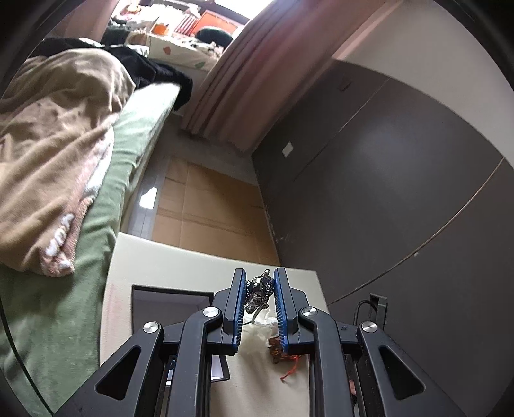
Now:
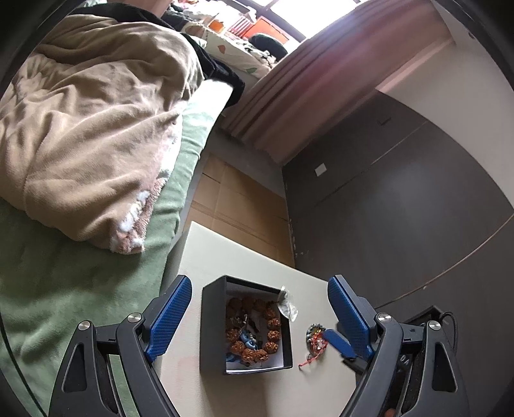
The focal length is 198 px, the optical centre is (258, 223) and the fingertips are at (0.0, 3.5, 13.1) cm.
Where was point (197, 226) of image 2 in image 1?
[127, 238]
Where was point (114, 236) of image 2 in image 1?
[42, 262]
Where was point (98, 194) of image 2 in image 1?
[27, 228]
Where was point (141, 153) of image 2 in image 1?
[66, 179]
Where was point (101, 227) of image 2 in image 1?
[34, 256]
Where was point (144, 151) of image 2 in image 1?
[69, 176]
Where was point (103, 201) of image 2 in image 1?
[33, 233]
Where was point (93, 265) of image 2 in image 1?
[37, 290]
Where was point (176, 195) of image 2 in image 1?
[106, 209]
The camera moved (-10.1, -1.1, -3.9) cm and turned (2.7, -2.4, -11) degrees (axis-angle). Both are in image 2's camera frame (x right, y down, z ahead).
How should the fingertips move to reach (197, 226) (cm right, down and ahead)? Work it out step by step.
Same point in image 1: (127, 238)
Lens distortion: too large to triangulate
Depth by eye ≈ 29.9 cm
Right of the camera ≈ -9.6 cm
Down from the camera ≈ 0.5 cm
From the fingertips = (right, down, depth) - fingertips = (-9.6, 0.5, 29.9) - (0.0, 3.5, 13.1) = (-9.6, -3.0, 16.8) cm
If I closed now, would that point be between the fingertips? no
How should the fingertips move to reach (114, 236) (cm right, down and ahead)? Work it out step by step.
Same point in image 1: (42, 262)
Lens distortion: too large to triangulate
Depth by eye ≈ 16.8 cm
Right of the camera ≈ -15.1 cm
Down from the camera ≈ 1.4 cm
From the fingertips = (right, down, depth) - fingertips = (-15.1, 1.4, 16.8) - (0.0, 3.5, 13.1) = (-15.1, -2.1, 3.7) cm
If I closed now, would that point be between the fingertips? no
